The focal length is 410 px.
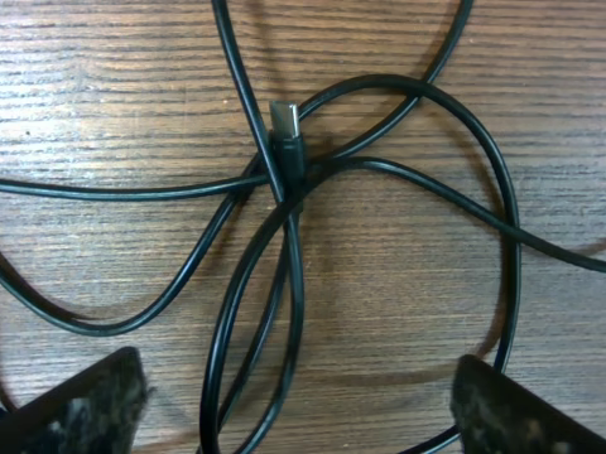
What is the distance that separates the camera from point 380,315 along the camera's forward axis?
126 mm

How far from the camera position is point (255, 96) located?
11.3 centimetres

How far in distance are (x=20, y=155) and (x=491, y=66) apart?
0.134 metres

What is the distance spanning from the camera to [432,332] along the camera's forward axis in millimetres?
128

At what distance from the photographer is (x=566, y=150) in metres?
0.122

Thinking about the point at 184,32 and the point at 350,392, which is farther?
the point at 350,392

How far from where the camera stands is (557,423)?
6.3cm

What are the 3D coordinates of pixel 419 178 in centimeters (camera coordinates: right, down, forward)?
(3.3, -1.4, 11.7)

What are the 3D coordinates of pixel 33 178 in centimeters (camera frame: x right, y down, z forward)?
(-7.5, -1.3, 11.3)

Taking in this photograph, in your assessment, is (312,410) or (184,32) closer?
(184,32)

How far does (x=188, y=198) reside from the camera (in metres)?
0.116

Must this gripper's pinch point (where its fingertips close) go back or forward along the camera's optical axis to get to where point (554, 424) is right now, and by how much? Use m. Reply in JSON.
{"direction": "back", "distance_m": 0.033}

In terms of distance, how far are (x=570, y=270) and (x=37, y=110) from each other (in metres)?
0.164

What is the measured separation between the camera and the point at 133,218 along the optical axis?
0.381ft

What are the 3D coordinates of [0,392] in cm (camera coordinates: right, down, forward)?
(-9.1, 5.0, 12.1)

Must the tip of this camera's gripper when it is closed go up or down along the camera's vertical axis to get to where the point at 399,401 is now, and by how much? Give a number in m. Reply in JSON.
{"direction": "down", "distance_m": 0.022}

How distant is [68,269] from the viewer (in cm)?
11.7

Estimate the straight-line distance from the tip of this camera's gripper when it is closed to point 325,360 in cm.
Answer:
3.4

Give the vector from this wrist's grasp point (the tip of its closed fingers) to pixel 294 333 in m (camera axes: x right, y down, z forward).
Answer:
(-0.002, -0.003, 0.026)

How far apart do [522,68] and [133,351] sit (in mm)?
128

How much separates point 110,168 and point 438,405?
12.5cm

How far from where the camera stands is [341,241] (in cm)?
12.2

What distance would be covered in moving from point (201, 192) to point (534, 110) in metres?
0.100

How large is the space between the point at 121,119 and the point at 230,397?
88mm
